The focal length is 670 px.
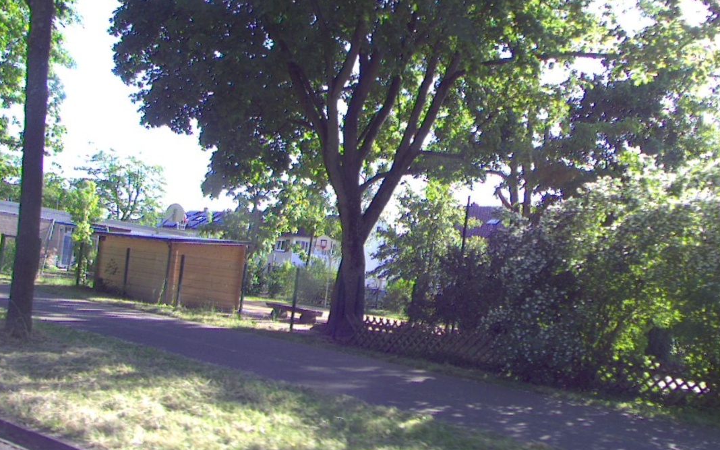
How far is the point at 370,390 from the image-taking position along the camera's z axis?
29.0ft

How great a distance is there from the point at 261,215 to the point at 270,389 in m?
46.7

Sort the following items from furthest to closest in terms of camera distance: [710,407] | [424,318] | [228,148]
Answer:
1. [228,148]
2. [424,318]
3. [710,407]

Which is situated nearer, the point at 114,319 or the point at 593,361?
the point at 593,361

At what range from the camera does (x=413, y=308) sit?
1580 centimetres

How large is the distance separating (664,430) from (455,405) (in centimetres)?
271

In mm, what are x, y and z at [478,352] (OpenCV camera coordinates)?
(2382, 2470, 13179)

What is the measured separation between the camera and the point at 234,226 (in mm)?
50167

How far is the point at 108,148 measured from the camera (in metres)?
80.1

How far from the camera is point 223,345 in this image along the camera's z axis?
11.8m

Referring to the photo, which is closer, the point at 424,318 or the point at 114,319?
the point at 114,319

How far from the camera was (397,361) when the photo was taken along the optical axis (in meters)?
12.2

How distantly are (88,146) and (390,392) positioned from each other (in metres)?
76.8

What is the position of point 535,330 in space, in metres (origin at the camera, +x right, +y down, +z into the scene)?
(3.11, 1.80, 11.57)

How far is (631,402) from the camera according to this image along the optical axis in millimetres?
10860

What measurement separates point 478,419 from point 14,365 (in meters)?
5.40

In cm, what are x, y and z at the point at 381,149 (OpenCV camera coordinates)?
(77, -256, 2418)

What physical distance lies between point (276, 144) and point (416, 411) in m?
13.2

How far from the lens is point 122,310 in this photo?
16.5m

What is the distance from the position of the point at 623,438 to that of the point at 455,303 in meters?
8.87

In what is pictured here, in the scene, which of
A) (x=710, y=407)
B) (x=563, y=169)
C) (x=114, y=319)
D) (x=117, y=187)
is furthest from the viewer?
(x=117, y=187)

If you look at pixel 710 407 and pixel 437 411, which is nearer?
pixel 437 411

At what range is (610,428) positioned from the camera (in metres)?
8.08
